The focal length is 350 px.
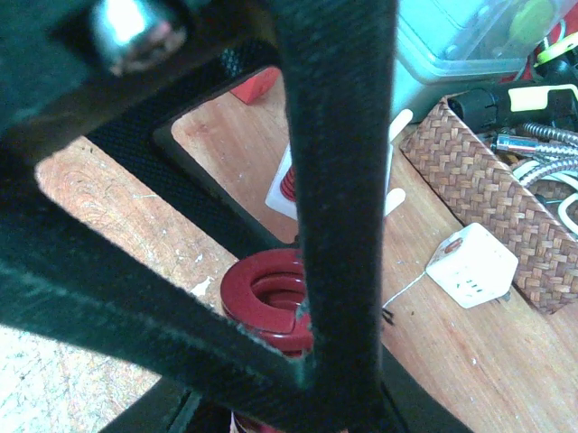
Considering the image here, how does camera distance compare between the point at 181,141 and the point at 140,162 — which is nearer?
the point at 140,162

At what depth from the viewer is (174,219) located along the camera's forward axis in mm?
299

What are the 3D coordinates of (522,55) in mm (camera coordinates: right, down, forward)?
(299, -202, 439)

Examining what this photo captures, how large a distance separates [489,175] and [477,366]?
0.649ft

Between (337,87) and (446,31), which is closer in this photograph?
(337,87)

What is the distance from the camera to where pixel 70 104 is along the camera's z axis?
3.3 centimetres

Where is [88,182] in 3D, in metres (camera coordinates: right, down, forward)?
(-0.163, -0.026, 0.286)

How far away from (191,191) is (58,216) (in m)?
0.050

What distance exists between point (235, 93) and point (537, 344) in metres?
0.435

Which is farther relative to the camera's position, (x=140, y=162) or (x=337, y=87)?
(x=140, y=162)

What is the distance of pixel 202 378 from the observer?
0.160 feet

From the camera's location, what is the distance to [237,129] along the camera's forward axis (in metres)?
0.377

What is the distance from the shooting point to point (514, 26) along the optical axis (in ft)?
1.240

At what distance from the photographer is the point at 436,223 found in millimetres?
417

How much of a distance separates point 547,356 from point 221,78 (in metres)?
0.457

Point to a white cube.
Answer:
(471, 266)

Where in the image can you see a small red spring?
[287,185]

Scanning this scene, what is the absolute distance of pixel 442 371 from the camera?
319 mm

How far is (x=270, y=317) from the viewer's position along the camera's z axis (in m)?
0.073
